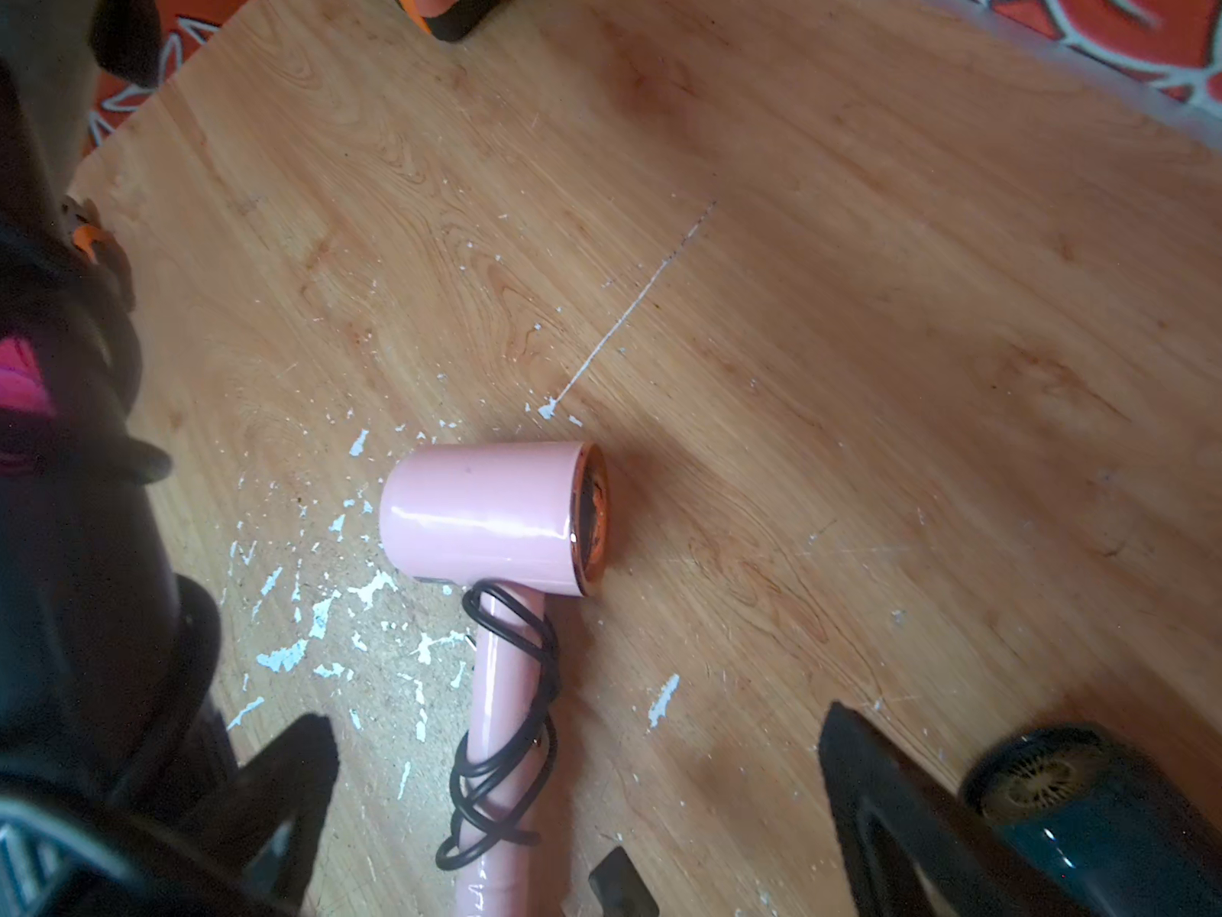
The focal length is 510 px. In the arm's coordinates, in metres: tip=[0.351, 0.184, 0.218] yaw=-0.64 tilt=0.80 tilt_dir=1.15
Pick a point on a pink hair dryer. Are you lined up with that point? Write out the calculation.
Pink hair dryer: at (496, 517)
Going straight down, the gripper lands at: (662, 665)
Offset right in the picture ≈ -0.072 m
Offset up in the picture ≈ 0.065 m
Picture right, in the arm's axes = (cos(yaw), sin(yaw)) = (cos(-0.64), sin(-0.64)) = (0.802, -0.597)
Picture up, in the arm's axes = (-sin(yaw), cos(yaw)) = (0.597, 0.802)
Move = offset right × picture right + offset up × picture up = -0.072 × (0.802, -0.597) + 0.065 × (0.597, 0.802) = (-0.019, 0.095) m
New position = tip + move = (0.351, 0.184) + (-0.019, 0.095) = (0.332, 0.279) m
Distance to move = √((-0.019)² + 0.095²) = 0.097 m
Lined up (within 0.02 m)? 0.097 ≥ 0.02, so no
